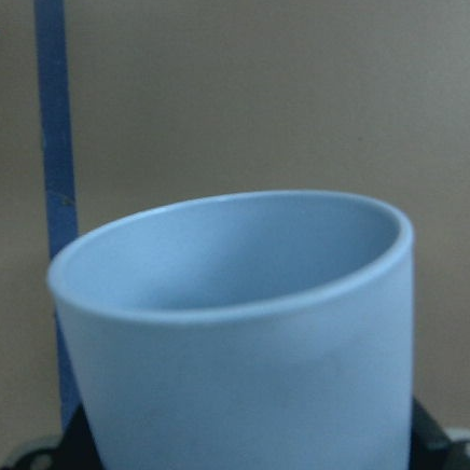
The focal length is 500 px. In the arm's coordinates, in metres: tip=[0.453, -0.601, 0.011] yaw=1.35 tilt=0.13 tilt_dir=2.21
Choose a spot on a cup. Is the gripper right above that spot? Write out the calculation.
Cup: at (237, 325)
Going straight down, the gripper lands at: (239, 386)
Offset right in the image ≈ -0.010 m
Offset up in the image ≈ 0.037 m
Image right, in the arm's axes = (cos(yaw), sin(yaw)) = (cos(1.35), sin(1.35)) = (0.219, 0.976)
Image up, in the arm's axes = (-sin(yaw), cos(yaw)) = (-0.976, 0.219)
Move = offset right × image right + offset up × image up = -0.010 × (0.219, 0.976) + 0.037 × (-0.976, 0.219) = (-0.038, -0.002) m
Goal = tip + move = (0.453, -0.601) + (-0.038, -0.002) = (0.415, -0.603) m
Length of the move = √((-0.038)² + (-0.002)²) = 0.038 m
Lined up (within 0.02 m)? 0.038 ≥ 0.02, so no
